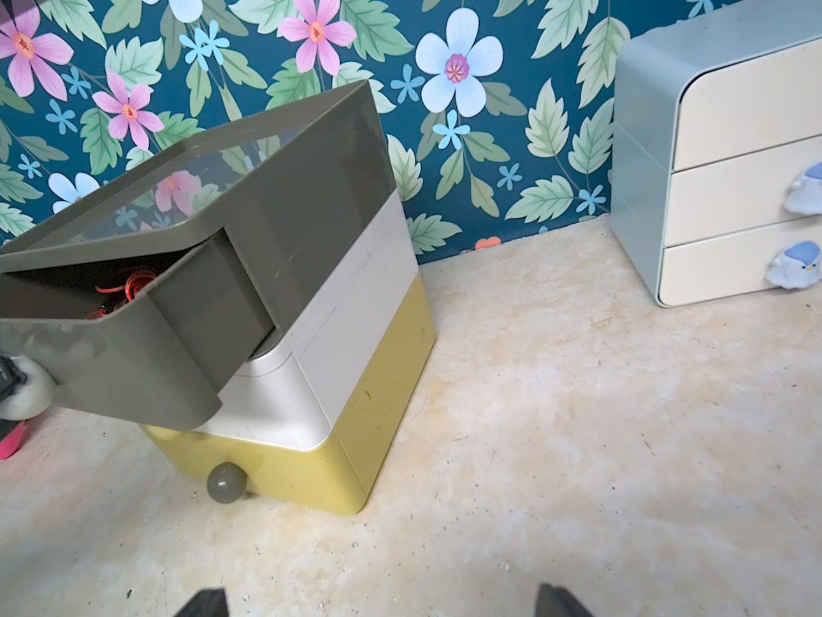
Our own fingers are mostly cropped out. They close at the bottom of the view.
Operator: What is the forward (approach-axis) distance from the jaw tips to the drawer seen at (776, 99)? Report lengths in centimetres. Leave out the unit.
Robot: 24.4
Operator: Give the distance from the end effector fingertips to the yellow bottom tier seen at (325, 477). Report lengths in centimetres. Leave out the unit.
Robot: 19.1
Operator: Before grasping, in my camera's picture, do I need to go up or down to point straight at the drawer seen at (776, 99)?
Robot: up
Operator: Give the lateral move that would center the gripper on the drawer seen at (776, 99). Report lengths in centimetres.
Robot: right 24.8
